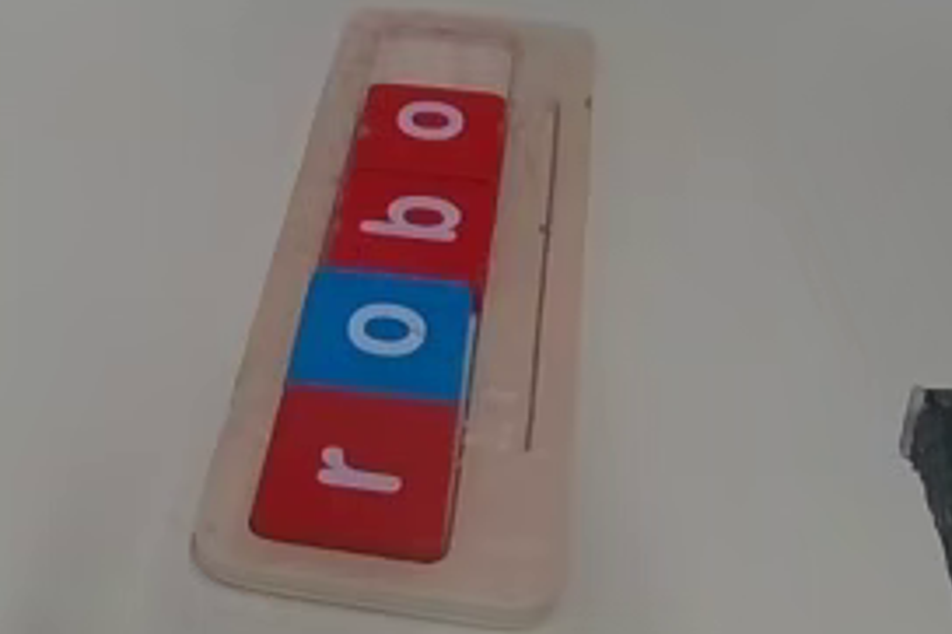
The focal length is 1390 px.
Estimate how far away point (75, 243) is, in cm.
25.1
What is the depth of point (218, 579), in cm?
19.9
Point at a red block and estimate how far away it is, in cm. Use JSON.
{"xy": [355, 481], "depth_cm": 20.4}
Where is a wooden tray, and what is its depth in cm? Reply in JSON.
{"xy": [505, 569], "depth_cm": 19.7}
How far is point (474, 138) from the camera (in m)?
0.264
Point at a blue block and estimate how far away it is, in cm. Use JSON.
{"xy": [379, 334], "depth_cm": 22.3}
